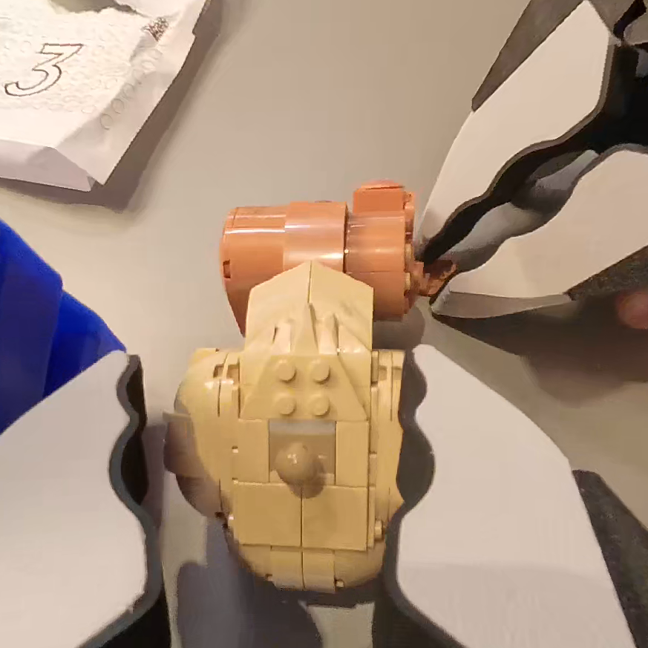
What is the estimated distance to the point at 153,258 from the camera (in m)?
0.25

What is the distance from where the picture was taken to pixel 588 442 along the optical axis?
20.9 cm

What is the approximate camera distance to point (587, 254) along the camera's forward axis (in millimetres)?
178

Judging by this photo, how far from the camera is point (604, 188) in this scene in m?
0.17

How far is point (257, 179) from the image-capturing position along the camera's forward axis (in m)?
0.27

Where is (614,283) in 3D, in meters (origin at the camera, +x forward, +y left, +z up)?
(0.172, -0.078, 0.009)

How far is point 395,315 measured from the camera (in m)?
0.17

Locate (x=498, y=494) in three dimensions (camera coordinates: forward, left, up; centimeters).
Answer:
(8.6, -2.5, -2.5)

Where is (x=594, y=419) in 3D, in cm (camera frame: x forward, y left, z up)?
(21.2, -9.3, -3.5)

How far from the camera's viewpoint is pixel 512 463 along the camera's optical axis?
3.66 inches

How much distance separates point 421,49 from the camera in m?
0.28

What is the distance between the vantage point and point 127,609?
65 mm

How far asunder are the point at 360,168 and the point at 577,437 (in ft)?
0.45
